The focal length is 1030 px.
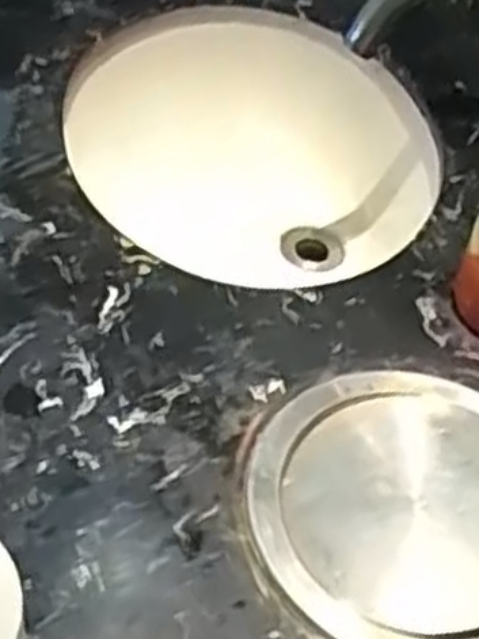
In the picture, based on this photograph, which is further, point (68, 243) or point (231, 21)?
point (231, 21)

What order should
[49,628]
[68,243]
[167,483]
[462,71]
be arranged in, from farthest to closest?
[462,71] > [68,243] > [167,483] > [49,628]

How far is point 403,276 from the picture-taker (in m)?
0.76

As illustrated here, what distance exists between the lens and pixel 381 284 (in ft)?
2.46

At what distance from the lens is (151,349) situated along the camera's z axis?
26.92 inches

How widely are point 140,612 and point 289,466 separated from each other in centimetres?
12.8

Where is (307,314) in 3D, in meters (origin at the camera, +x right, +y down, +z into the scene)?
(0.047, -0.004, 0.718)

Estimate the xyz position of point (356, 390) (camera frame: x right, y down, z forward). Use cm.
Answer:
(7.6, 4.6, 68.0)

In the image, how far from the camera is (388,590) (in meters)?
0.59

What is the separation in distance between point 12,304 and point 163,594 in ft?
0.77

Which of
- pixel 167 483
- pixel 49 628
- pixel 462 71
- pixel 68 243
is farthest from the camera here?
pixel 462 71

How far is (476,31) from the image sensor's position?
931mm

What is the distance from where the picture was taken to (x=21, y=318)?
0.69 m

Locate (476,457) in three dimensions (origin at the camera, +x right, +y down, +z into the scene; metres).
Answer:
(0.146, 0.085, 0.644)

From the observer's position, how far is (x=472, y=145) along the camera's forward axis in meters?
0.85

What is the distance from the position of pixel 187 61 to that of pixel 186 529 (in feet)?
1.72

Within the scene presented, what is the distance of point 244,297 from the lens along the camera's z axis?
73.6cm

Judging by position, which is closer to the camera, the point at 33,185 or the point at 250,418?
the point at 250,418

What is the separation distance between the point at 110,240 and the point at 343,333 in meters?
0.18

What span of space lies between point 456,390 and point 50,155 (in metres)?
0.36

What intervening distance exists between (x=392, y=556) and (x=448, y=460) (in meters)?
0.07

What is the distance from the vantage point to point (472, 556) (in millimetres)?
600

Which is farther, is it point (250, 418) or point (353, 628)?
point (250, 418)
